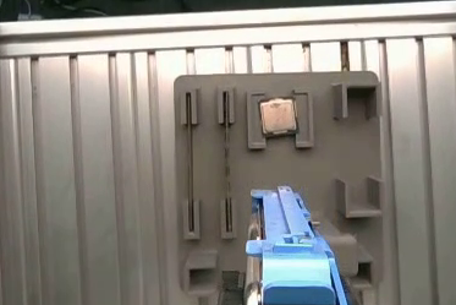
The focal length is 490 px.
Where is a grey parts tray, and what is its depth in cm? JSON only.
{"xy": [302, 132], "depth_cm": 48.3}
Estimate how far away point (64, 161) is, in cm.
49.2
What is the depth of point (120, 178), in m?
0.493
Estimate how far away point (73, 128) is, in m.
0.493
